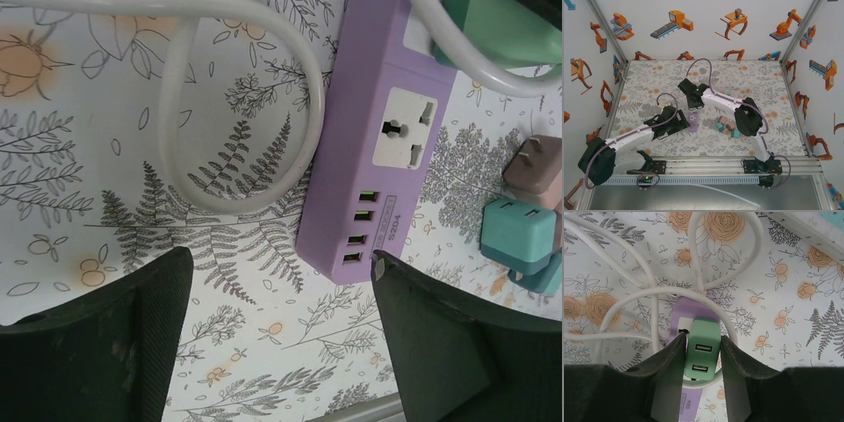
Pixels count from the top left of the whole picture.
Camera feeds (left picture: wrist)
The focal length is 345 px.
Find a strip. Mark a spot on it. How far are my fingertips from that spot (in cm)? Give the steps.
Where the fingertips would meet: pixel (280, 255), depth ~ 14.9 cm
Strip: pixel (373, 167), depth ~ 15.0 cm
Ahead = object depth - fingertip depth = 15.0 - 14.9 = 0.1 cm
Right of the fingertips ~ 4.1 cm
Down from the fingertips ~ -3.8 cm
Total distance = sqrt(ahead**2 + right**2 + down**2) = sqrt(0.1**2 + 4.1**2 + (-3.8)**2) = 5.6 cm
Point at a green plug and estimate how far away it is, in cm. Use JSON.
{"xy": [505, 26], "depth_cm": 11.8}
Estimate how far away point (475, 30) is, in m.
0.13
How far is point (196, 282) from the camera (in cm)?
17.1
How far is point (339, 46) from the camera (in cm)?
15.7
